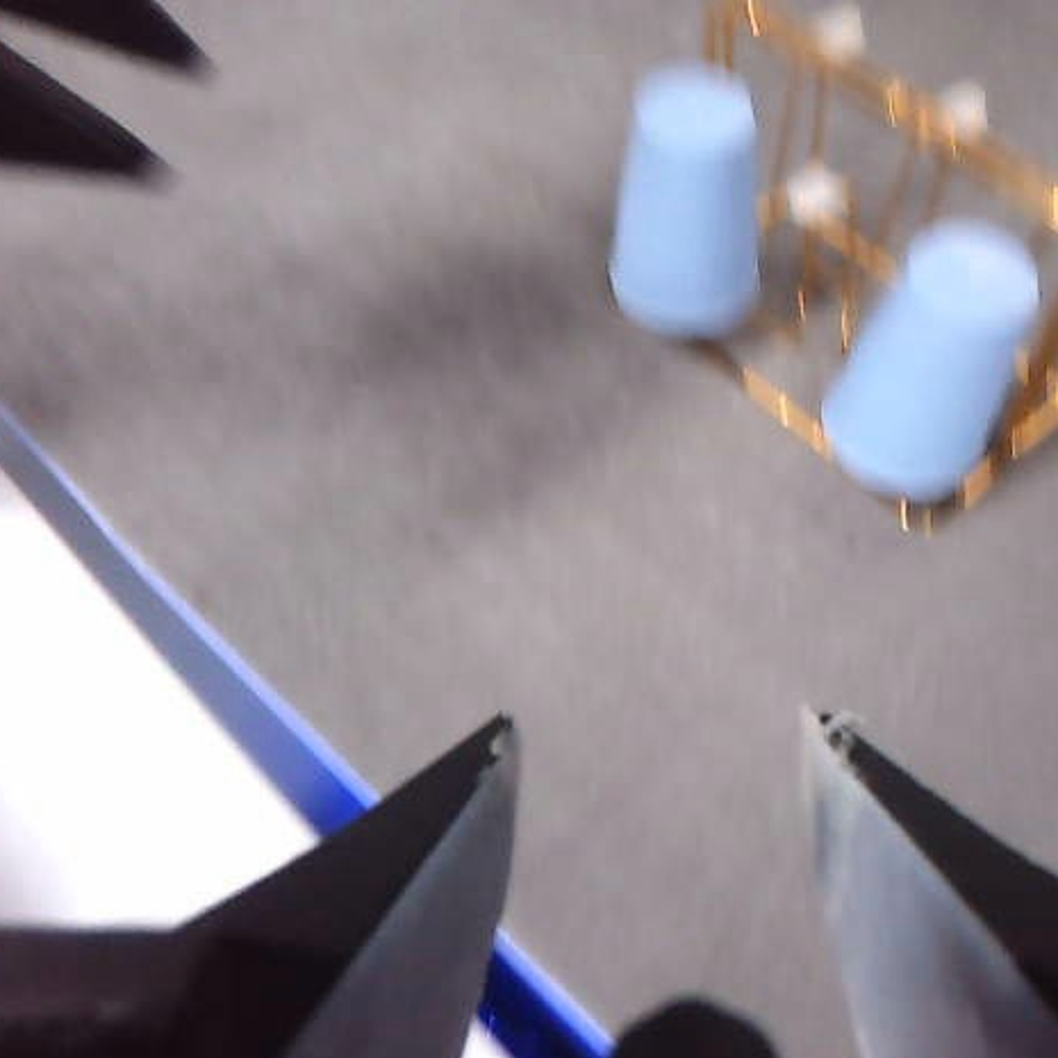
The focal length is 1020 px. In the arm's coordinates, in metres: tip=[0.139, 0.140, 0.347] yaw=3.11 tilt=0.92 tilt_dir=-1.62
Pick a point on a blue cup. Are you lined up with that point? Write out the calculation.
Blue cup: at (683, 262)
Going straight down, the gripper lands at: (644, 1037)
Error right in the picture ≈ 0.009 m
Error up in the picture ≈ 0.341 m
Picture right, in the arm's axes = (cos(yaw), sin(yaw)) = (cos(3.11), sin(3.11)) = (-1.000, 0.032)
Picture up, in the arm's axes = (-sin(yaw), cos(yaw)) = (-0.032, -1.000)
Move = error right · picture right + error up · picture up = 0.009 · (-1.000, 0.032) + 0.341 · (-0.032, -1.000) = (-0.020, -0.341) m
New position = tip + move = (0.139, 0.140) + (-0.020, -0.341) = (0.119, -0.201) m
Distance to move = √((-0.020)² + (-0.341)²) = 0.342 m
Lined up (within 0.02 m)? 0.342 ≥ 0.02, so no
